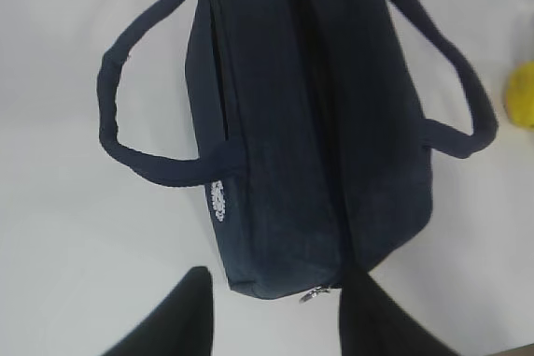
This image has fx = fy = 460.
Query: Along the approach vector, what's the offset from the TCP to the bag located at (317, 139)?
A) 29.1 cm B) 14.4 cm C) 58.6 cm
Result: B
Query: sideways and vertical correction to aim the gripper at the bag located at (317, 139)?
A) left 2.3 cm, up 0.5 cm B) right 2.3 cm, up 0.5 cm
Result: B
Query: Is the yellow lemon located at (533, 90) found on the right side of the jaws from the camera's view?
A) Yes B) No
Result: A
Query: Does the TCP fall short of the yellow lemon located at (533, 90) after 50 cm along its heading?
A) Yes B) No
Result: B
